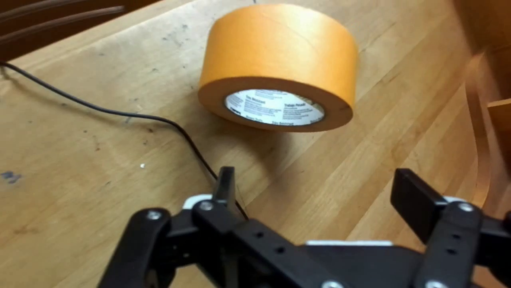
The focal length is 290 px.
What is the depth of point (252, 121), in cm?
25.5
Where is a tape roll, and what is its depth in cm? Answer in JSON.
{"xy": [279, 68], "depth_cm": 16.6}
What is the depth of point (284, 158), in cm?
30.0
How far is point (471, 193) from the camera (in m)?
0.49
